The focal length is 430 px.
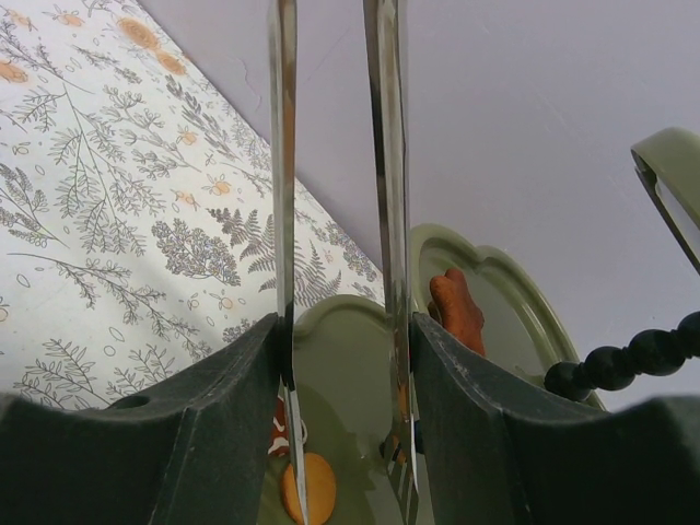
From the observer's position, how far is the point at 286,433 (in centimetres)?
27.7

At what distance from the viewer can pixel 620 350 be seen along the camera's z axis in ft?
0.735

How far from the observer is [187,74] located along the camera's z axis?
447mm

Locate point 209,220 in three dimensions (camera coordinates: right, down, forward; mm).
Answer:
(-116, -39, 354)

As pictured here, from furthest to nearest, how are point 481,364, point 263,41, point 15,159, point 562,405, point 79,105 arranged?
1. point 263,41
2. point 79,105
3. point 15,159
4. point 481,364
5. point 562,405

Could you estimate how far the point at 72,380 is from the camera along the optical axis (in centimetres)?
22.3

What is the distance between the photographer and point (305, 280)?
394 millimetres

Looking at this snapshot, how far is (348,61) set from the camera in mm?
405

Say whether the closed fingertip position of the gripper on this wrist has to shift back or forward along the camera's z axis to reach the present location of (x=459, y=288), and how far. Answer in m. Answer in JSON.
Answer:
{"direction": "forward", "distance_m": 0.065}

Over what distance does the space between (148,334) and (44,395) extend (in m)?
0.064

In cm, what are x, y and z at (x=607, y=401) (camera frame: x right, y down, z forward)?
(28.7, 15.0, 47.5)

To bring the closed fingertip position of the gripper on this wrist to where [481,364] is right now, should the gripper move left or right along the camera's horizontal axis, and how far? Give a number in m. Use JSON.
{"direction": "right", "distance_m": 0.031}

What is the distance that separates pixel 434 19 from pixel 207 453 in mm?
391

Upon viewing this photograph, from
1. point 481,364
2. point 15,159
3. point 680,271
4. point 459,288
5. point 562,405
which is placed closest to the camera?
point 562,405

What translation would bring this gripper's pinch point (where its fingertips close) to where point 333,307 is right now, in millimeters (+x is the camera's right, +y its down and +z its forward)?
(-14, 16, 226)

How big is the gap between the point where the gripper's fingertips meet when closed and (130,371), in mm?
163

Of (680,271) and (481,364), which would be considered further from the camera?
(680,271)

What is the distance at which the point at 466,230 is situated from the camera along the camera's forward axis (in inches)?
17.26

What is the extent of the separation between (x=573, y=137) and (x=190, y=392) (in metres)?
0.385

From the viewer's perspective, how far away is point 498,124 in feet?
1.255

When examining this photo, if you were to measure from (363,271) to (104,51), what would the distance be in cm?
31.8

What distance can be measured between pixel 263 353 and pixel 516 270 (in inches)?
10.60

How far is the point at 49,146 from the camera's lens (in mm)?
290

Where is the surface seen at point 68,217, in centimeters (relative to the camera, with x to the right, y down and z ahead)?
(-18.0, -3.2, 27.1)

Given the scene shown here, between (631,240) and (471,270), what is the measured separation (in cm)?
20.0

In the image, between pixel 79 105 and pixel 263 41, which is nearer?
pixel 79 105

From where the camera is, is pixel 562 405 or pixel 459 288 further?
pixel 459 288
